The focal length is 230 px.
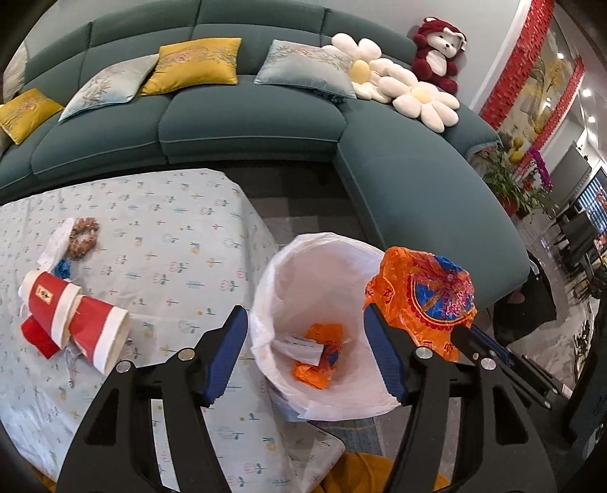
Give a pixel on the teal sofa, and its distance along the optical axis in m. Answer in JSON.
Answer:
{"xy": [247, 125], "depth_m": 0.719}

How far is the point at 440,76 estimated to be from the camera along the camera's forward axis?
44.42 inches

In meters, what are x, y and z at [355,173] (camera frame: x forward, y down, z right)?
(0.741, -0.243, 0.170)

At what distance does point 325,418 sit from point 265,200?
91.9cm

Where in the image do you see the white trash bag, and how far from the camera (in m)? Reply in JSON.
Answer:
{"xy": [304, 266], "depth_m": 0.355}

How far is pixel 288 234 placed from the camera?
937 millimetres

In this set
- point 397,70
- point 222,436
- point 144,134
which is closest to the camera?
point 222,436

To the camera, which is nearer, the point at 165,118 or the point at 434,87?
the point at 165,118

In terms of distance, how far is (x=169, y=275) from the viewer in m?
0.28

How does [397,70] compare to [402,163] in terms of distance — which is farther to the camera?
[397,70]

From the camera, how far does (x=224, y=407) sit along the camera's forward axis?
20.5cm

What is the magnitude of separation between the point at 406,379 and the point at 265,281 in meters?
0.22

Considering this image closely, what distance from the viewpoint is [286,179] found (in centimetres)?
110.8

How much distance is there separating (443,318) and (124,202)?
48.9cm

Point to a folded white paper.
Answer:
(296, 345)

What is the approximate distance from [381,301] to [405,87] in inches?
53.51

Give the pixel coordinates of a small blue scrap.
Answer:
[63, 269]

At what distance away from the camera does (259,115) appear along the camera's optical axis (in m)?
0.72

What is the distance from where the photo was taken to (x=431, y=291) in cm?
17.5

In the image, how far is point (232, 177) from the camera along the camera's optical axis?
1040 millimetres

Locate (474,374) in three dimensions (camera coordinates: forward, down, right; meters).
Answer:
(0.065, 0.052, 0.069)
